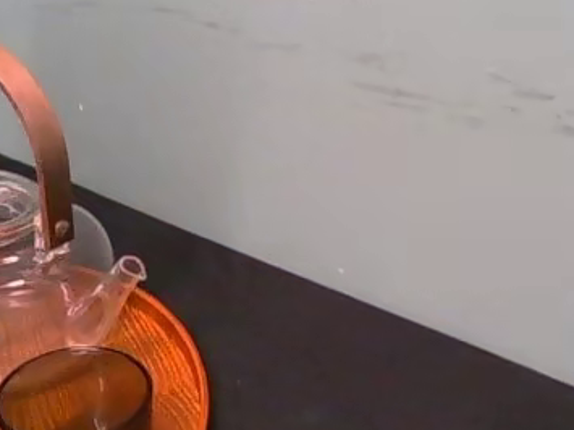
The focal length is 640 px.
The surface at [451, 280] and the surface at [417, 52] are 16 cm apart.
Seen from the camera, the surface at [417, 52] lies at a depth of 41 cm.
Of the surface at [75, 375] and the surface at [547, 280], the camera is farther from the surface at [547, 280].
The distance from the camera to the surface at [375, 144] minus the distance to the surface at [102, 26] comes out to -13 cm.
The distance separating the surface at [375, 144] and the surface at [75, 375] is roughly 24 cm.
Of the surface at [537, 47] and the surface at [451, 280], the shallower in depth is the surface at [537, 47].
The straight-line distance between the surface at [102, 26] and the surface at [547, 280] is 42 cm.
